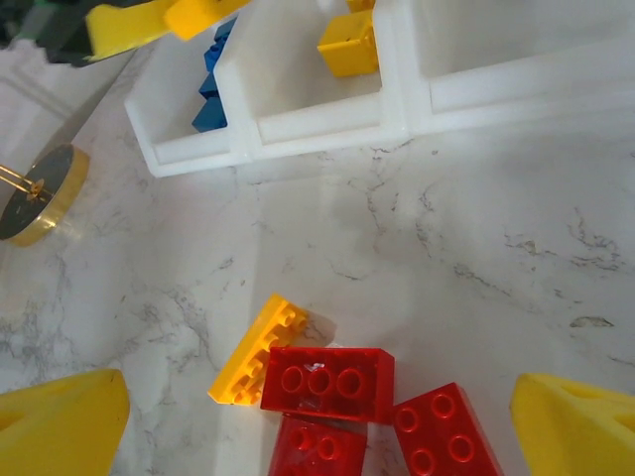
<question>Which is more close to camera, the yellow lego near 281,321 or the longer red lego near 344,384?</question>
<answer>the longer red lego</answer>
<question>How much is the distance from the longer red lego near 344,384 to the yellow lego near 281,321, in cm?</question>
<answer>4.9 cm</answer>
<question>Before I go further, how long is the longer red lego near 344,384, in cm?</question>
<answer>6.7 cm</answer>
<question>Looking at the picture, what's the actual width of the longer red lego near 344,384, in cm?</question>
<answer>3.1 cm</answer>
<question>Let me know the depth of the yellow brick near 347,49. Use cm.</question>
<answer>29.0 cm</answer>
